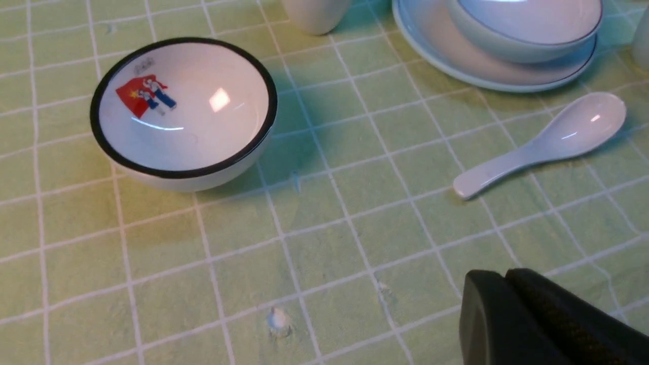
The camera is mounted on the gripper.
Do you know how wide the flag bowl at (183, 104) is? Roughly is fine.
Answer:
5 in
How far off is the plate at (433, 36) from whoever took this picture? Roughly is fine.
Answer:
16 in
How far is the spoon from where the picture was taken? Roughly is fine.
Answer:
15 in
